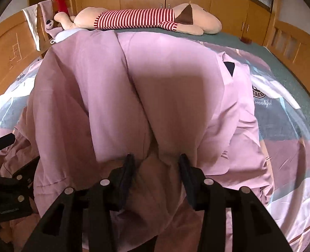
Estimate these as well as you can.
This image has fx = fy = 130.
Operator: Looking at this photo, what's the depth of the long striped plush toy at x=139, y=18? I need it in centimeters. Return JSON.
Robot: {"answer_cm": 58.3}
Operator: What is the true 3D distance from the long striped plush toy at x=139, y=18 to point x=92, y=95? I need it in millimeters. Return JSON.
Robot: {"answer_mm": 788}
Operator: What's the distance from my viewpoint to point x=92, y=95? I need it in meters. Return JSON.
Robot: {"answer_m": 0.117}
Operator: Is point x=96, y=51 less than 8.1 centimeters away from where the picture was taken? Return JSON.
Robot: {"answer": false}
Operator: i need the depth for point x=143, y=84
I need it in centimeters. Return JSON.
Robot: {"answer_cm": 12.5}
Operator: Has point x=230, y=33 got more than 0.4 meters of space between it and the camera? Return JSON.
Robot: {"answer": true}
